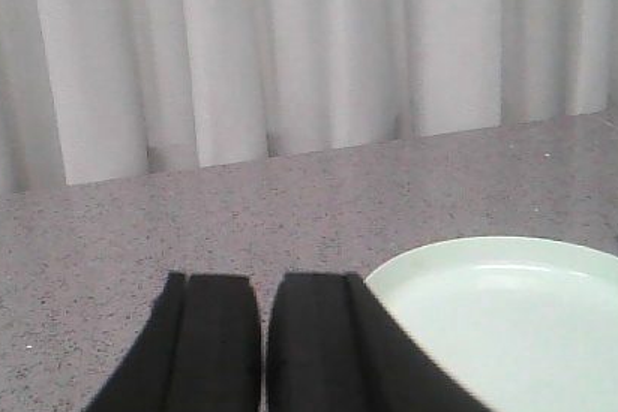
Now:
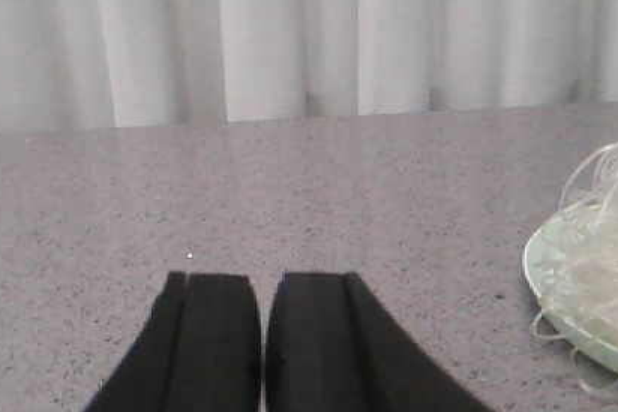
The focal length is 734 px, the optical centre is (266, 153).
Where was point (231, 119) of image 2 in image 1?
[72, 182]
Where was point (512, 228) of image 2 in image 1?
hidden
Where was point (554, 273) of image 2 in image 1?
hidden
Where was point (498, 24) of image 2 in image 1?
[323, 71]
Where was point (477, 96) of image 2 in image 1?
[311, 138]
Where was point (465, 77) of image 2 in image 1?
[299, 121]
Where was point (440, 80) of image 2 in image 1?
[275, 125]
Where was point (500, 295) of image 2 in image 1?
hidden
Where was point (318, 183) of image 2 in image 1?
[163, 246]
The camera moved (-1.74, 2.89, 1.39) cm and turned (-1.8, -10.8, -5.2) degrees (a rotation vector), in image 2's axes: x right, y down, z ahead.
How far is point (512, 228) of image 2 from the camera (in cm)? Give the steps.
In image 1: hidden, so can't triangulate
Estimated depth ≈ 47.7 cm
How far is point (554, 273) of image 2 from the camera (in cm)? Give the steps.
In image 1: hidden, so can't triangulate
Estimated depth ≈ 35.4 cm
